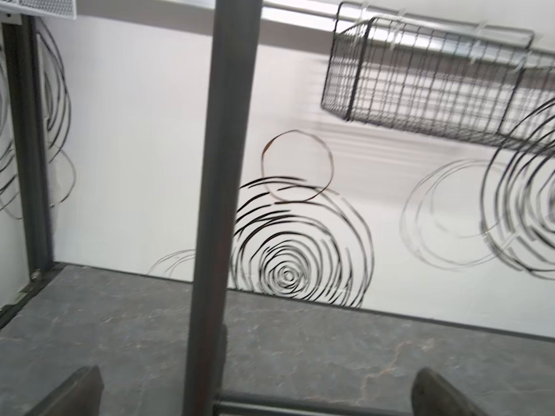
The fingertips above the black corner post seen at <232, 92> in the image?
No.

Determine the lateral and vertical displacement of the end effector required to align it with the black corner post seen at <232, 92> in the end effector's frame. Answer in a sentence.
Move the gripper 0.5 in left and 2.3 in up.

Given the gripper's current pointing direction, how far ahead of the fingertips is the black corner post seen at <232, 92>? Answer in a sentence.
It's 3.9 in.

